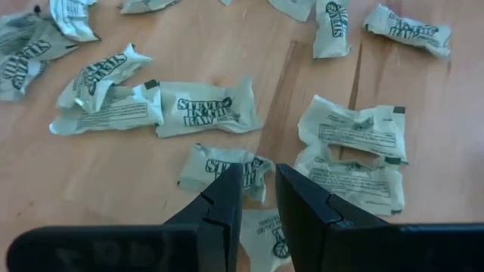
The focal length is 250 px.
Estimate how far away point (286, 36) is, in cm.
15.9
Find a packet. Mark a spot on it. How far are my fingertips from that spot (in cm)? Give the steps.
Where the fingertips would meet: pixel (264, 176), depth ≈ 10.9 cm
Packet: pixel (417, 34), depth ≈ 15.0 cm
Ahead = object depth − fingertip depth = 15.0 − 10.9 = 4.1 cm
Right of the fingertips ≈ 9.9 cm
Down from the fingertips ≈ -8.0 cm
Total distance = √(ahead² + right² + down²) = √(4.1² + 9.9² + (-8.0)²) = 13.4 cm
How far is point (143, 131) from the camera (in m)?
0.135
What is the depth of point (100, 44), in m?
0.154
